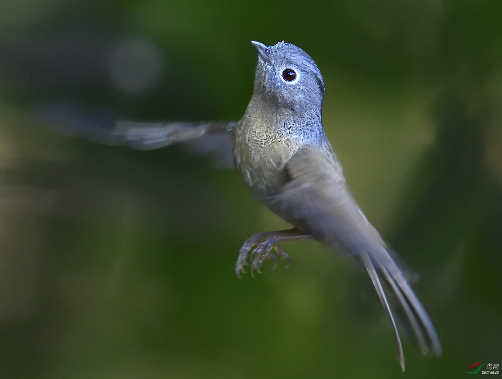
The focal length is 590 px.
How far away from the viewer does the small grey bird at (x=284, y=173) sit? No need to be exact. ~21 cm
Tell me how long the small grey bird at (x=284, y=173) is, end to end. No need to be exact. ~17 cm
